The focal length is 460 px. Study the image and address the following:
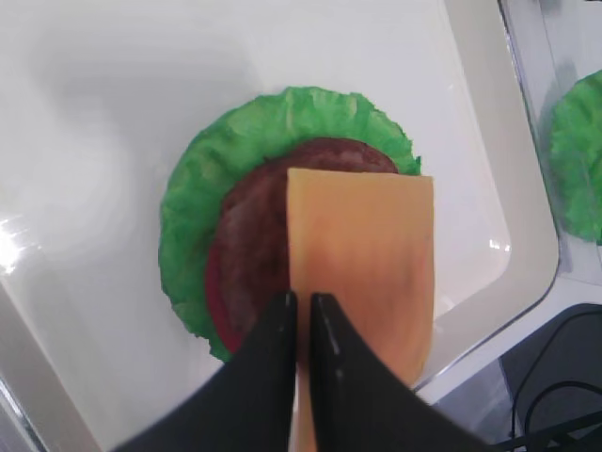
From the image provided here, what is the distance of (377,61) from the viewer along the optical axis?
223mm

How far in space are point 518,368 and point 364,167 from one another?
1.782 feet

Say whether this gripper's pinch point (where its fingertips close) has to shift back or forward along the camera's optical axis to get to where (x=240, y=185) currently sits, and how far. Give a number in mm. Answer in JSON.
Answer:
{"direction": "forward", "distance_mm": 42}

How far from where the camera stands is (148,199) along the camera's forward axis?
0.19 metres

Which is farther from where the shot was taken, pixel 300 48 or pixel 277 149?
pixel 300 48

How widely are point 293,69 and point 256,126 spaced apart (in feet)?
0.15

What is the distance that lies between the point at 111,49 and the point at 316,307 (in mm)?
134

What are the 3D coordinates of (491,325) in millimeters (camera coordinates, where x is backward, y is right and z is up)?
(-247, 101, -64)

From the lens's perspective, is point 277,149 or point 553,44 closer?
point 277,149

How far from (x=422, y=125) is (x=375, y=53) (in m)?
0.04

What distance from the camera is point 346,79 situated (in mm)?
217

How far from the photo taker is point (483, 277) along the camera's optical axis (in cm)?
26.4

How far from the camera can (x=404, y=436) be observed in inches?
2.38

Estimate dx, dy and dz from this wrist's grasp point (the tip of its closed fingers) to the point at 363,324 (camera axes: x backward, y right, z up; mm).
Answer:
(-25, 18, -10)

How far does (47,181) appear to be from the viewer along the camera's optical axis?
174mm

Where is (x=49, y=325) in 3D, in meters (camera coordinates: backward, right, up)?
(-0.178, -0.097, -0.046)

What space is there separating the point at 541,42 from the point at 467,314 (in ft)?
0.52

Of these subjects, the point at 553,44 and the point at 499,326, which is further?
the point at 553,44

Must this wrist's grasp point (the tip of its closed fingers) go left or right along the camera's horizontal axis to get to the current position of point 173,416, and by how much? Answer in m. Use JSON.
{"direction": "left", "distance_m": 0.019}

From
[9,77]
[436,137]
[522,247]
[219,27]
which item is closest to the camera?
[9,77]

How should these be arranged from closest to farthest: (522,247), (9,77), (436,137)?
(9,77), (436,137), (522,247)

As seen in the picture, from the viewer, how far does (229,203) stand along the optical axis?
16.0 cm

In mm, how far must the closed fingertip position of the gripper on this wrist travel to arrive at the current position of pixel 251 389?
48

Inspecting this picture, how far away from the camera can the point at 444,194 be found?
9.69 inches

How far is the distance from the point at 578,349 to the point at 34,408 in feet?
2.15

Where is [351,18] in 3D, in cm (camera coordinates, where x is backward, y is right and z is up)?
(-21.5, 2.3, 8.7)

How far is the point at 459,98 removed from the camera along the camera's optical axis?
0.24 metres
